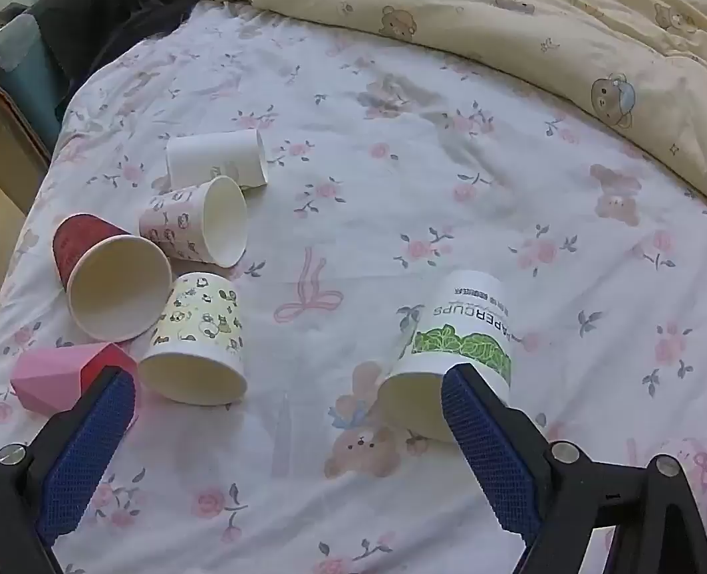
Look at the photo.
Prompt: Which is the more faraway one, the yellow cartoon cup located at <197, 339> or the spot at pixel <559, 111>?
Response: The spot at pixel <559, 111>, by depth.

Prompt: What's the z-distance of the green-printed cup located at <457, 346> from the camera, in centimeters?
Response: It's roughly 19.3 centimeters from the lens.

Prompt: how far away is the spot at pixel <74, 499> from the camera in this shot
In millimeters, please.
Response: Looks like 64 millimeters.

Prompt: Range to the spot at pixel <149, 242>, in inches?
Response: I'd estimate 10.6 inches.

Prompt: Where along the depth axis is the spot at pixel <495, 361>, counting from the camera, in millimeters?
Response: Approximately 193 millimeters.

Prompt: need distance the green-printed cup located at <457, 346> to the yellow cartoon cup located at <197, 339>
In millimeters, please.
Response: My estimate is 141 millimeters.

